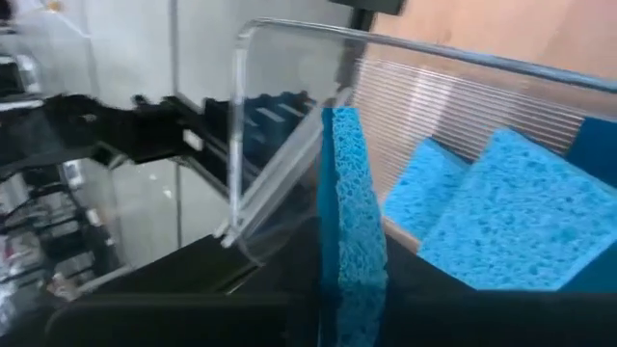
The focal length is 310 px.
Looking at the flat blue sponge seen at x=352, y=193 and the spot at x=93, y=179, the one further back is the spot at x=93, y=179.
Of the spot at x=94, y=87 and the spot at x=358, y=302, the more remote from the camera is the spot at x=94, y=87.
Measured from the camera, the spot at x=72, y=227 sits behind the spot at x=180, y=217 by 164 cm.
The spot at x=442, y=229 has a depth from the camera of 19 cm.
Measured from the camera, the spot at x=71, y=171 is 454 cm away.
